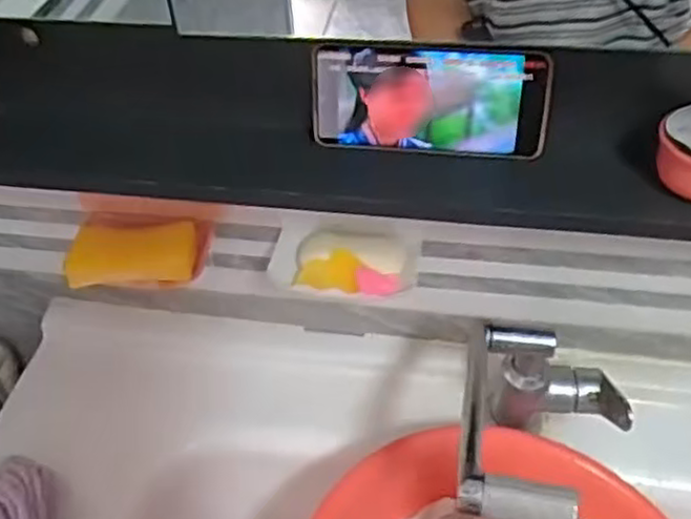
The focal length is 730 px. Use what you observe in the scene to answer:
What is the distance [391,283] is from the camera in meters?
0.621

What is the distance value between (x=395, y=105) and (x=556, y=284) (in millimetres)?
258

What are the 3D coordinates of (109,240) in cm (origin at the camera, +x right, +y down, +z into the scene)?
(-21.6, -1.8, 67.1)

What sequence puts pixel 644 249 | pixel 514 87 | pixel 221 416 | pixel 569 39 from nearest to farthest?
pixel 514 87
pixel 644 249
pixel 221 416
pixel 569 39

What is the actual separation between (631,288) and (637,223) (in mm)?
171

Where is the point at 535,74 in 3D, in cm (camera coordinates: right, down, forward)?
(13.0, -12.7, 50.2)

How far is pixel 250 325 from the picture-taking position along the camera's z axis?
78.6cm

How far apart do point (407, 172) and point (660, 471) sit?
383mm

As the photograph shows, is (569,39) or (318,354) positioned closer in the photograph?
(318,354)

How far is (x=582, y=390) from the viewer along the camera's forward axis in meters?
0.651

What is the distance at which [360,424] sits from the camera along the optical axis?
2.478 ft

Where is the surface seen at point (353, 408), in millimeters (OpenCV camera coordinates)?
(8, 154, 759)

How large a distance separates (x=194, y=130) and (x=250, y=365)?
25.6cm

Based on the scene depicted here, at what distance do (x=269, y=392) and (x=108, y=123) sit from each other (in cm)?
31.3

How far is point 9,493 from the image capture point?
63.8 cm

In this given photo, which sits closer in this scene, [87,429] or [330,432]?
[87,429]

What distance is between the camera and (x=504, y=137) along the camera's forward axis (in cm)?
52.9

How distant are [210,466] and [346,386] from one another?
0.157 m

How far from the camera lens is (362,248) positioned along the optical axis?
0.649 m

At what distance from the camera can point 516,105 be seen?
51.6 centimetres

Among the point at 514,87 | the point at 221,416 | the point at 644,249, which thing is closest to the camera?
the point at 514,87

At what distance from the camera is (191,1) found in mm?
1657

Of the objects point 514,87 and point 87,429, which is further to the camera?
point 87,429
